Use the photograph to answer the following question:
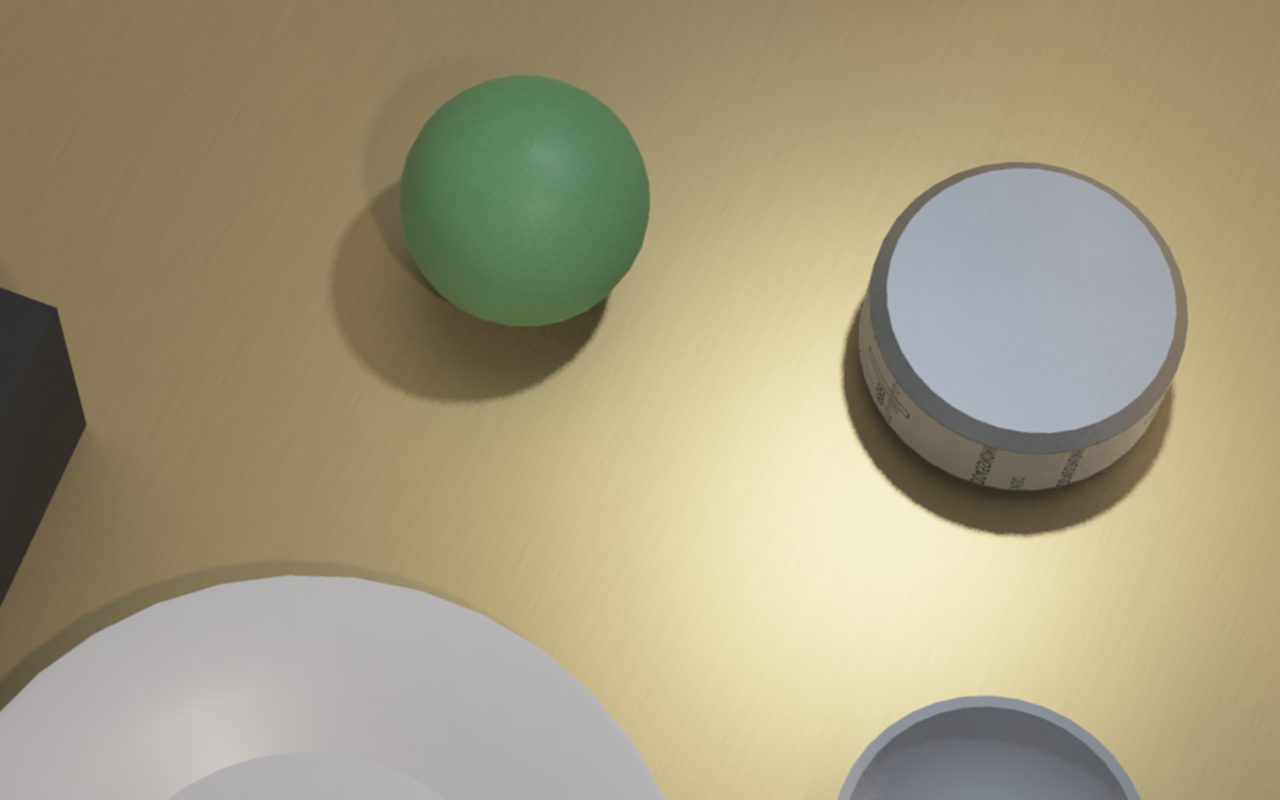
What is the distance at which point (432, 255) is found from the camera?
0.88 meters

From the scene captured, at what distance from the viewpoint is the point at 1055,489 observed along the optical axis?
0.91 metres

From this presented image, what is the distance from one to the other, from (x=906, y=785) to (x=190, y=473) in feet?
0.68

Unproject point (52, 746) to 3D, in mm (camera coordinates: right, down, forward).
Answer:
(-148, 87, 850)

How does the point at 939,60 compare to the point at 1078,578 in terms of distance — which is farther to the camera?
the point at 939,60

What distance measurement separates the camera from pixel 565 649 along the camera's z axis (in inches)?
34.78

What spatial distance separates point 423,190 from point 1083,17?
0.21 m

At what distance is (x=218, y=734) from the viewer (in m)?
0.86

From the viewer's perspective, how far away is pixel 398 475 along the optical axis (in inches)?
35.43

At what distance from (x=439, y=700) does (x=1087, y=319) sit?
19.7cm

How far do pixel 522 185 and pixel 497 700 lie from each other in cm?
13.2

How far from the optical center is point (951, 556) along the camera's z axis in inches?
35.40

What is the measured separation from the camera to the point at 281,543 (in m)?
0.89

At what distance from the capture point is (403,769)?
86.4 centimetres

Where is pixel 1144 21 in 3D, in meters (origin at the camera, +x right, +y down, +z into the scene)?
(0.145, -0.108, 0.967)

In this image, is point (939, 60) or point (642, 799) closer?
point (642, 799)

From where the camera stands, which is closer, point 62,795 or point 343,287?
point 62,795

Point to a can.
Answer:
[1022,325]
